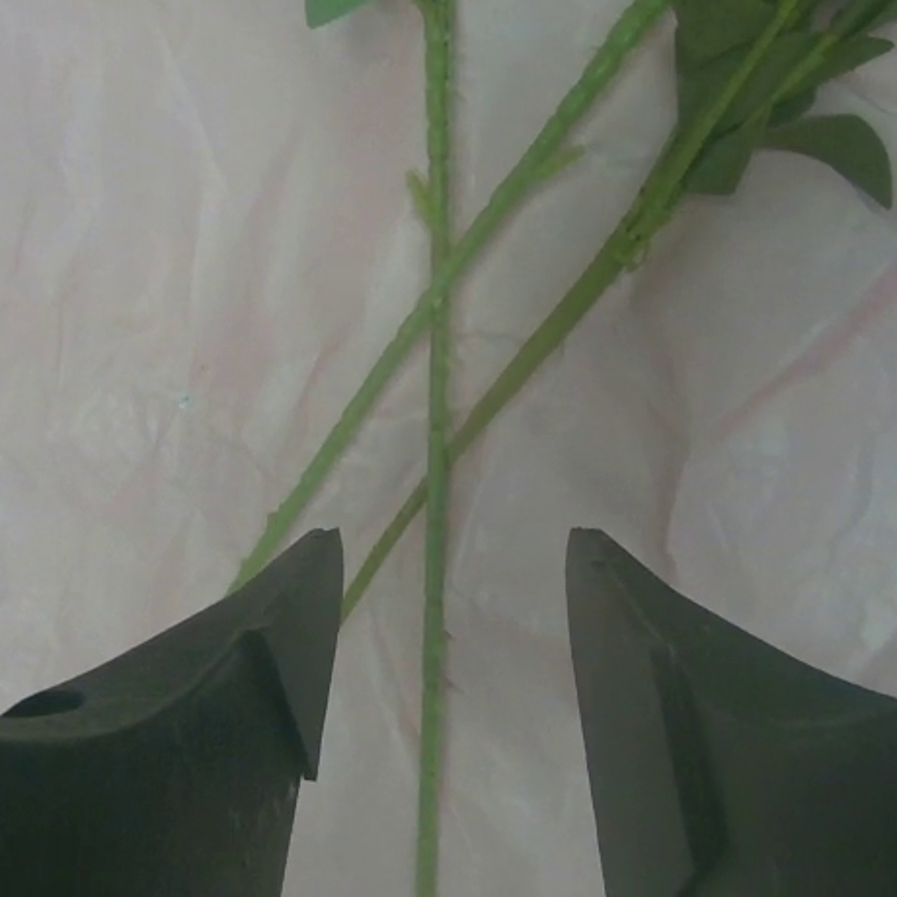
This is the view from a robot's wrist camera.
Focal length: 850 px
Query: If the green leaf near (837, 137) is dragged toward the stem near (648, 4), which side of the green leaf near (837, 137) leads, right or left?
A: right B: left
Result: B
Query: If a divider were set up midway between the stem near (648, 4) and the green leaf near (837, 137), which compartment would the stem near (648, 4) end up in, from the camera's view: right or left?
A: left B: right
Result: A
